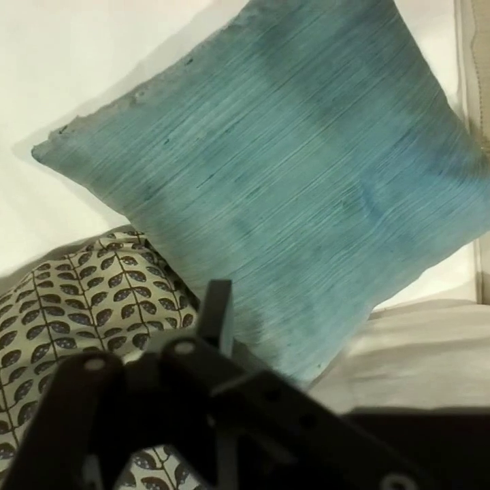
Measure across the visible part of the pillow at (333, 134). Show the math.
Real size ≈ 33.3 cm
Edges: (171, 265), (424, 61)
Apparent size = √((424 − 171)² + (265 − 61)²) = 325 px
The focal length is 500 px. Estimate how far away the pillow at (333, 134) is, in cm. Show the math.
Distance from the camera = focal length × real size ÷ apparent size = 500 × 33.3 ÷ 325 = 51.2 cm
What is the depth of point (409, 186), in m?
0.536
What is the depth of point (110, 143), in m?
0.457
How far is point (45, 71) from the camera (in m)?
0.495
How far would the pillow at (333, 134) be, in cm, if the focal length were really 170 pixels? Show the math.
Distance from the camera = focal length × real size ÷ apparent size = 170 × 33.3 ÷ 325 = 17.4 cm
